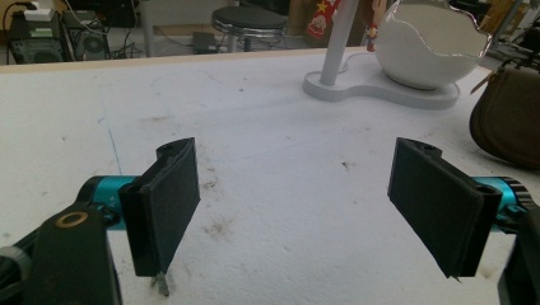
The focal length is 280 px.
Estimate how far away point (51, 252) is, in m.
0.05
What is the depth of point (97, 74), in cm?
31.5
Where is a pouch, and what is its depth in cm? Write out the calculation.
Location: (508, 120)
Endpoints: (504, 70), (504, 159)
Size in the image = 159 - 70 = 89 px
Real size ≈ 8.8 cm
Distance from the camera = focal length * real size / size in the image = 280 * 8.8 / 89 = 27.7 cm
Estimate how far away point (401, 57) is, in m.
0.35
